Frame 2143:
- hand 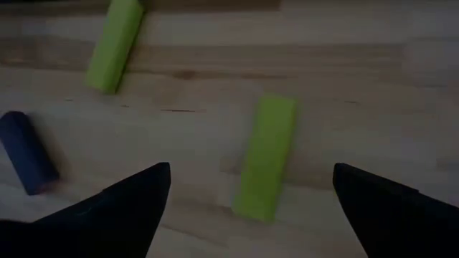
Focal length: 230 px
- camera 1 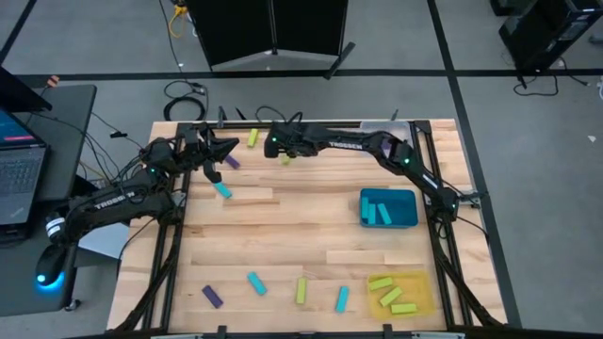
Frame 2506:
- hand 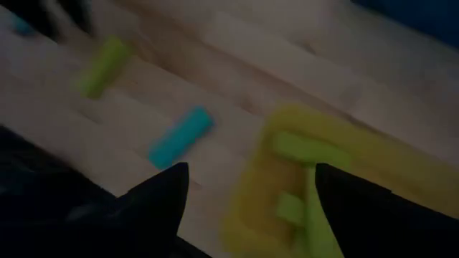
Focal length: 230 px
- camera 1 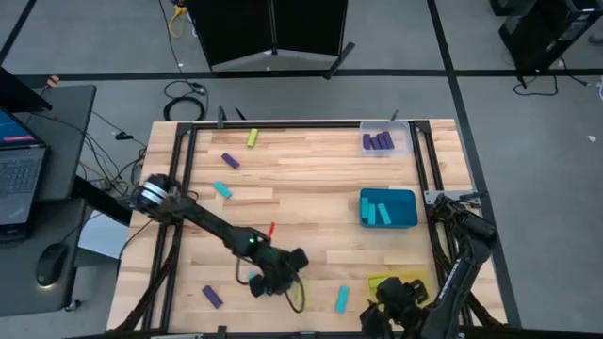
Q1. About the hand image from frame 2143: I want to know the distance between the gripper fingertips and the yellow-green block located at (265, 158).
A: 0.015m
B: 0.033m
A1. B

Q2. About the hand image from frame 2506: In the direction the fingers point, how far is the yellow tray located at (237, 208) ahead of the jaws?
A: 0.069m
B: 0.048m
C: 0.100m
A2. C

